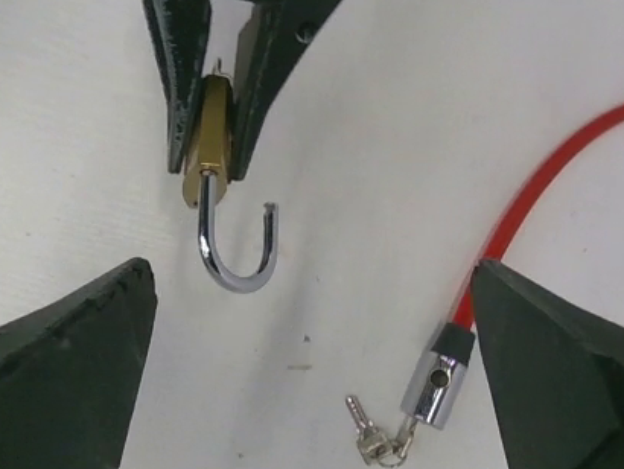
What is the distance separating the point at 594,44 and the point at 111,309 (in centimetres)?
43.0

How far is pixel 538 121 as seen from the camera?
1.342ft

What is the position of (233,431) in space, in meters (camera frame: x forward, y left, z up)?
(0.331, 0.043, -0.108)

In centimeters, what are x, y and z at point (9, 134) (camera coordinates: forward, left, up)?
(31.4, 16.1, 5.3)

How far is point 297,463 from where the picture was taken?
1.113 feet

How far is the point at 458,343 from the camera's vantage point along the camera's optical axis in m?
0.350

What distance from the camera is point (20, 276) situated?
309mm

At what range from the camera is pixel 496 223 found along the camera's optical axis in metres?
0.390

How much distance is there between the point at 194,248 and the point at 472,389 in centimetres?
19.3

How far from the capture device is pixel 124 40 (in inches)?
13.20

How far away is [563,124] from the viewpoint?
0.415 m

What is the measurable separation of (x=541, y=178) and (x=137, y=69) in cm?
26.8

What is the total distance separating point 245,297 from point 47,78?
163 mm

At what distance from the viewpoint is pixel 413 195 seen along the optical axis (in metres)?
0.376

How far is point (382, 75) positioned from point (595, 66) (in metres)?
0.174

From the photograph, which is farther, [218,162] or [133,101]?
[133,101]

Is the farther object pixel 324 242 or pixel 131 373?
pixel 324 242

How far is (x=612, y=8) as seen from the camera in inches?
17.32

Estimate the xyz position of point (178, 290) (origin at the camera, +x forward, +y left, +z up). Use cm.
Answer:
(33.0, 7.3, -3.0)

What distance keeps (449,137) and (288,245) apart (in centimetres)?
13.2

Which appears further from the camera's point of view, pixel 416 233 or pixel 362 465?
pixel 416 233

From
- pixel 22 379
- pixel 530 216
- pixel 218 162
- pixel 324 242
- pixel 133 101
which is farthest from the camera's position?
pixel 530 216

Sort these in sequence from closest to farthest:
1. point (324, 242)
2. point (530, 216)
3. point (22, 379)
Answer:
point (22, 379), point (324, 242), point (530, 216)
